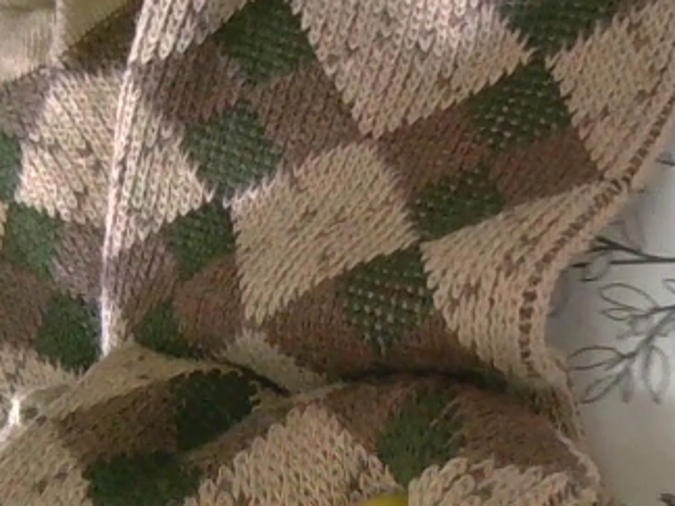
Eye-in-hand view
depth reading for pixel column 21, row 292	0.140 metres.
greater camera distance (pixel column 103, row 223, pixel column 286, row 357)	Pixel column 103, row 223.
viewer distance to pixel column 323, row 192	0.110 metres.
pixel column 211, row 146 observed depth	0.116 metres.
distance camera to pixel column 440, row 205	0.103 metres.
